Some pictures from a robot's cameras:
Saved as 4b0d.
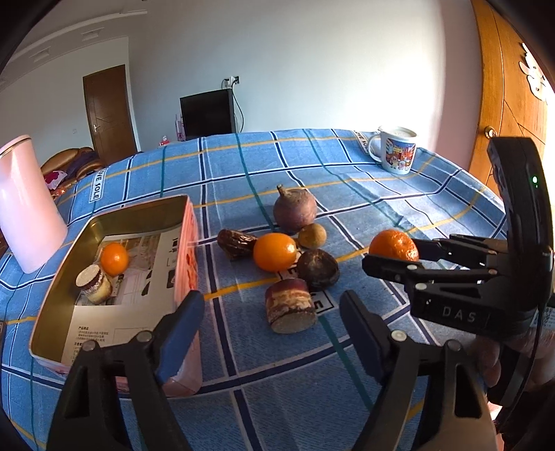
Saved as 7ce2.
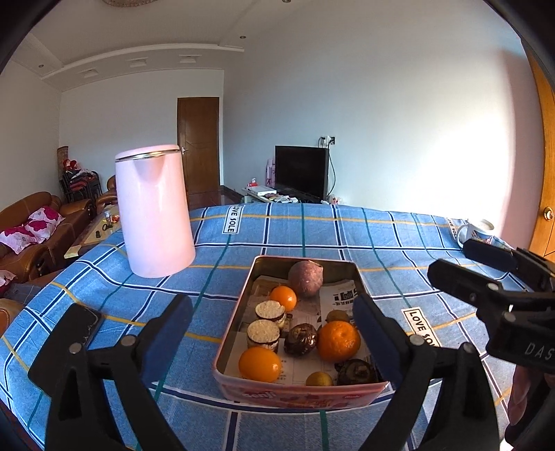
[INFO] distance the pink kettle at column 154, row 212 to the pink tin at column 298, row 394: 304 millimetres
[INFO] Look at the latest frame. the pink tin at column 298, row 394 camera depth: 129 millimetres
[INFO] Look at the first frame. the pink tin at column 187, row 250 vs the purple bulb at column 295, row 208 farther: The purple bulb
